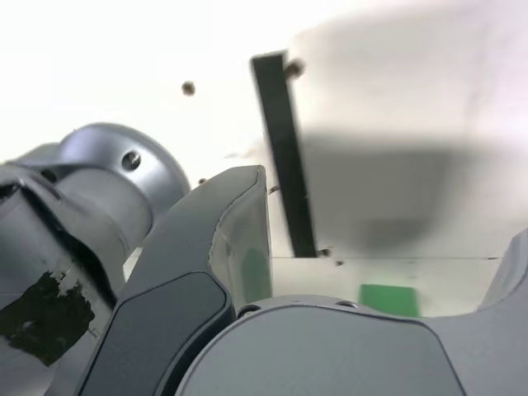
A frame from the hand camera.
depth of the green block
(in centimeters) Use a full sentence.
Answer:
The z-distance from the camera to the green block is 24.0 cm.
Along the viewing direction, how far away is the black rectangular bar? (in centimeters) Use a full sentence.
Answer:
Relative to the camera, the black rectangular bar sits at a depth of 17.6 cm.
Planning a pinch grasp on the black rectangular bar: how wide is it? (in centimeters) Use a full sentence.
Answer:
The black rectangular bar measures 1.7 cm across.
